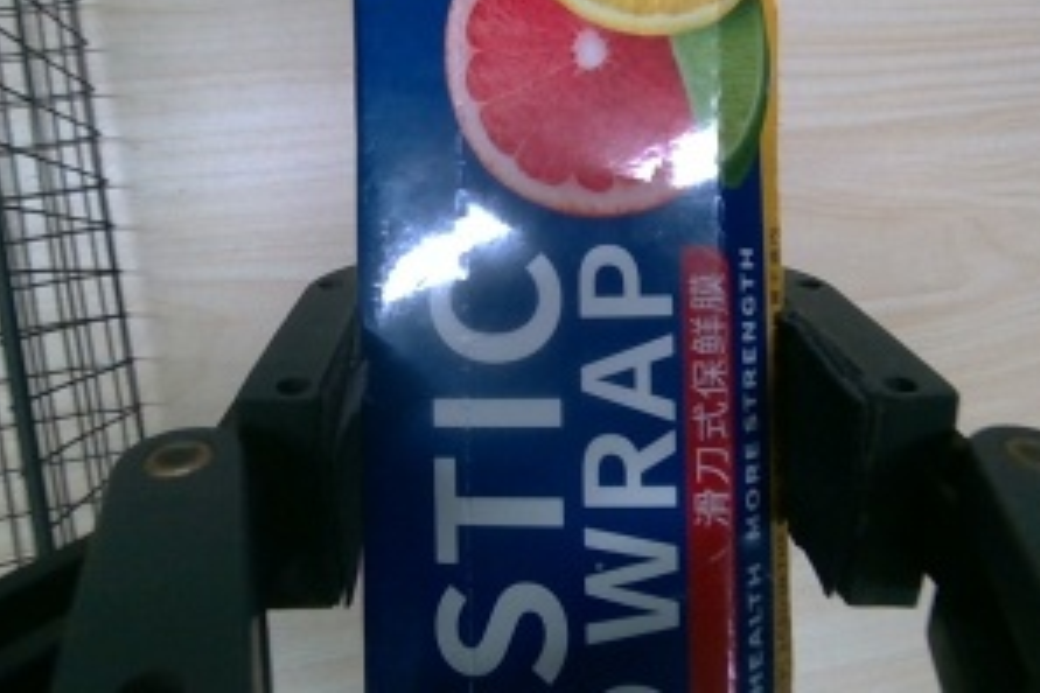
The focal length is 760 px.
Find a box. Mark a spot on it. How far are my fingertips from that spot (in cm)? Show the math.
Where the fingertips would meet: at (555, 323), depth ≈ 11.4 cm
Box: at (569, 99), depth ≈ 8.3 cm
Forward = object depth - fingertip depth = 8.3 - 11.4 = -3.1 cm
Right of the fingertips ≈ -0.1 cm
Down from the fingertips ≈ -2.7 cm
Straight-line distance = sqrt(forward^2 + right^2 + down^2) = sqrt((-3.1)^2 + (-0.1)^2 + (-2.7)^2) = 4.1 cm
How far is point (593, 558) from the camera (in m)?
0.08
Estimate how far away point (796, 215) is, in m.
0.25
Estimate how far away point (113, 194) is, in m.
0.22
